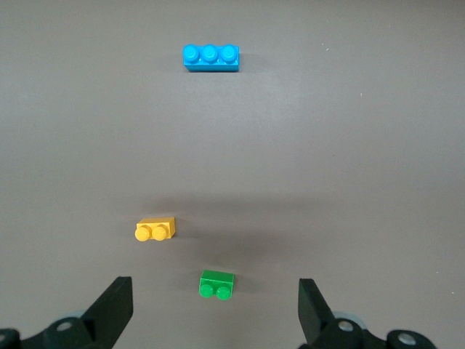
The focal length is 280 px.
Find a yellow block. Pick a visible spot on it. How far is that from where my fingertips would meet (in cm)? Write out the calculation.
Where the fingertips would meet: pixel (217, 284), depth ≈ 16.4 cm
Yellow block: pixel (158, 229), depth ≈ 50.3 cm
Forward = object depth - fingertip depth = 50.3 - 16.4 = 33.9 cm
Right of the fingertips ≈ -12.5 cm
Down from the fingertips ≈ 3.0 cm
Distance = √(forward² + right² + down²) = √(33.9² + (-12.5)² + 3.0²) = 36.3 cm
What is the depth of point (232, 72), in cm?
51.5
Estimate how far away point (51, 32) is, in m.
0.51
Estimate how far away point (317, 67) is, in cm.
50.8
